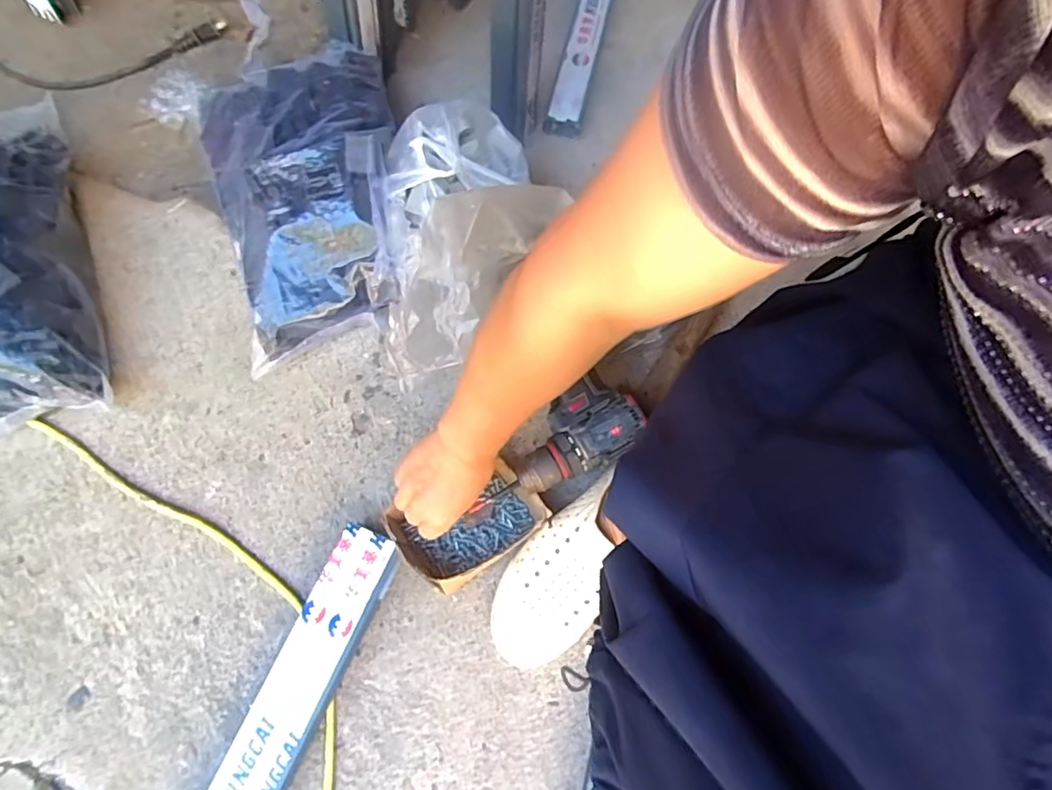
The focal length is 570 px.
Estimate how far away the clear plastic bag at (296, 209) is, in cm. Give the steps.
Opposite edges: (283, 64), (339, 323)
True size ≈ 31.0 cm
Size in the image = √((339 - 283)² + (323 - 64)²) = 265 px
Depth = focal length × true size / size in the image = 570 × 31.0 / 265 = 66.7 cm
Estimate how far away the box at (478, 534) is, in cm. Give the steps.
Opposite edges: (404, 559), (518, 478)
True size ≈ 14.3 cm
Size in the image = √((518 - 404)² + (559 - 478)²) = 140 px
Depth = focal length × true size / size in the image = 570 × 14.3 / 140 = 58.2 cm
